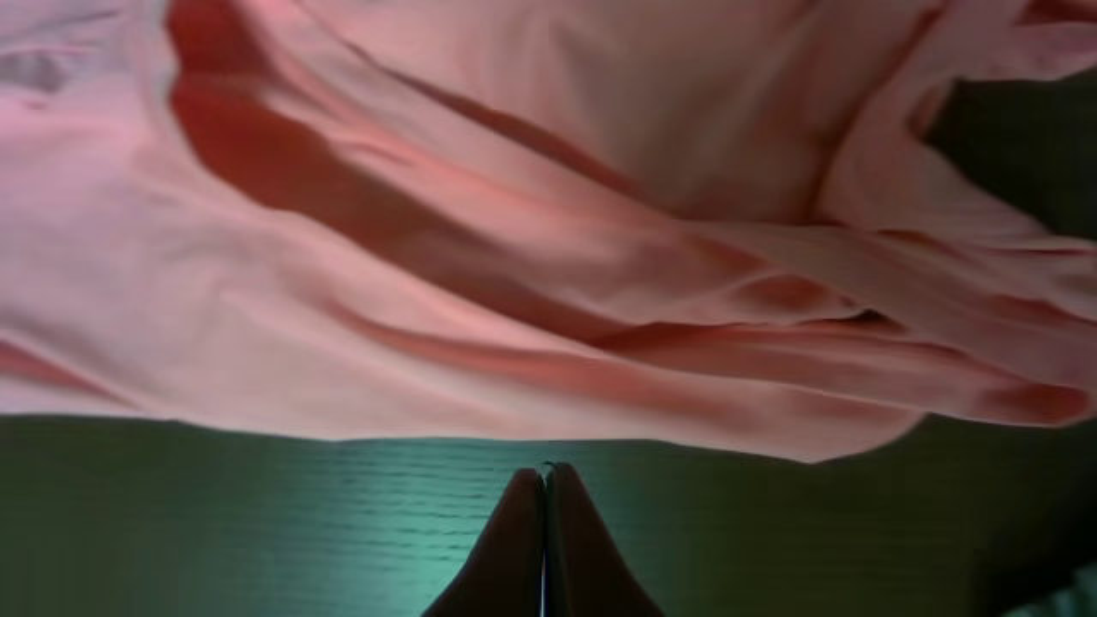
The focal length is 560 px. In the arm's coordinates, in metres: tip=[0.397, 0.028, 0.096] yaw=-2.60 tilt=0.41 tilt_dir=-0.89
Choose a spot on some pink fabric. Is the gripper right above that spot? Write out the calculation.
Pink fabric: at (504, 220)
Spot straight below the gripper: (562, 401)
Offset right in the picture ≈ -0.021 m
Offset up in the picture ≈ 0.063 m
Picture right, in the arm's axes = (cos(yaw), sin(yaw)) = (cos(-2.60), sin(-2.60)) = (-0.857, -0.516)
Picture up, in the arm's axes = (-sin(yaw), cos(yaw)) = (0.516, -0.857)
Move = offset right * picture right + offset up * picture up = -0.021 * (-0.857, -0.516) + 0.063 * (0.516, -0.857) = (0.051, -0.043) m
New position = tip + move = (0.397, 0.028) + (0.051, -0.043) = (0.448, -0.015) m
Length of the move = sqrt(0.051^2 + (-0.043)^2) = 0.067 m
Lined up (within 0.02 m)? 0.067 >= 0.02, so no
